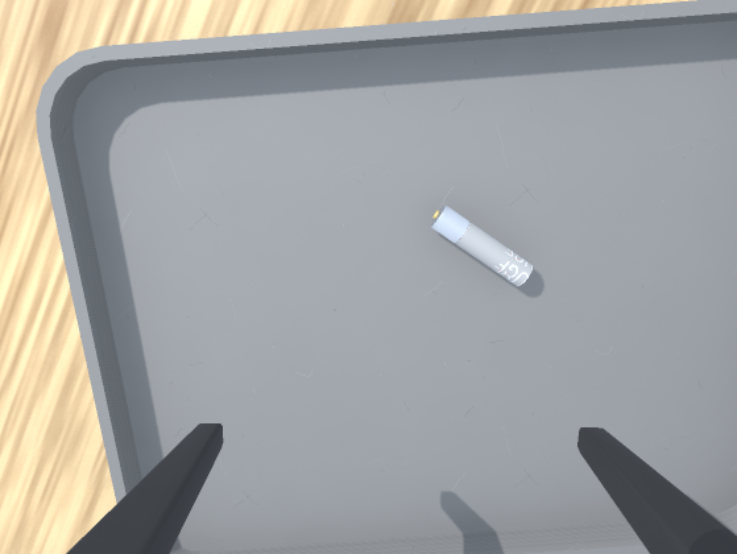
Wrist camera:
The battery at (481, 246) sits 21.3 cm from the camera.
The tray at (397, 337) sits 23.3 cm from the camera.
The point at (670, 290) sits 22.8 cm from the camera.
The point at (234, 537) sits 25.6 cm from the camera.
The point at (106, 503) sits 25.5 cm from the camera.
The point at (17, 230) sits 22.6 cm from the camera.
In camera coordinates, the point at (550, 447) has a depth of 24.5 cm.
